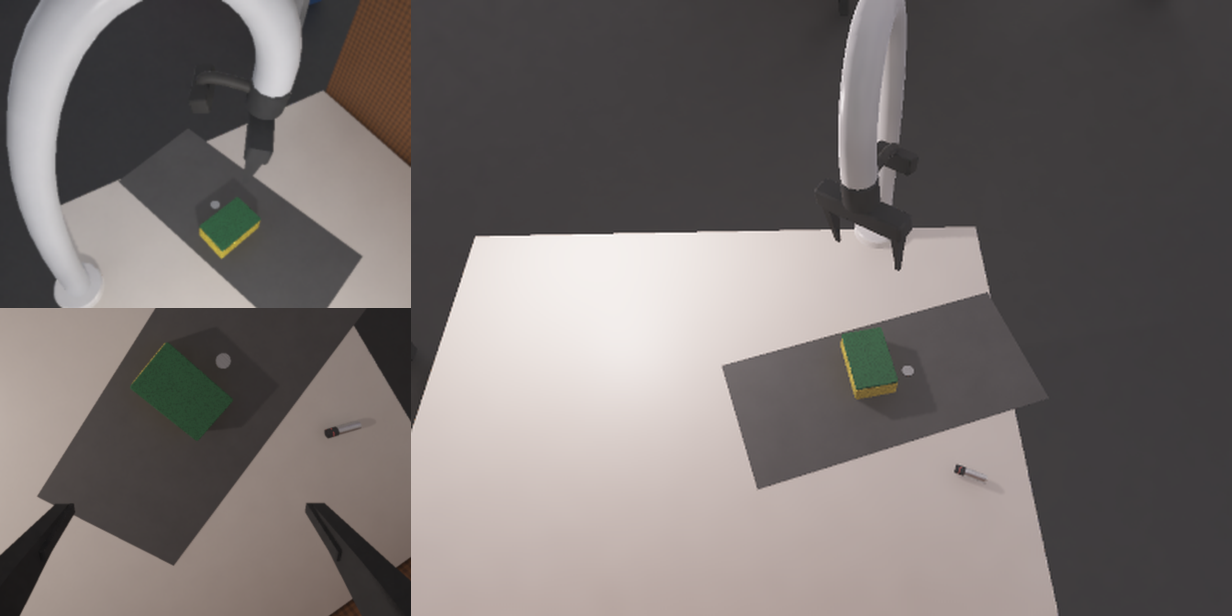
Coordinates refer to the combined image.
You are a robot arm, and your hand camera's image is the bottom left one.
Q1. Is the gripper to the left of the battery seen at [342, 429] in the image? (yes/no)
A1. Yes

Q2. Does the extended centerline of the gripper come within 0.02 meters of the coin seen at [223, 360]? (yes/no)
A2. No

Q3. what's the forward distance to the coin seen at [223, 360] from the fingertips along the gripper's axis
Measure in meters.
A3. 0.309

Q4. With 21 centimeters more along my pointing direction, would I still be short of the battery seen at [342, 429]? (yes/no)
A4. Yes

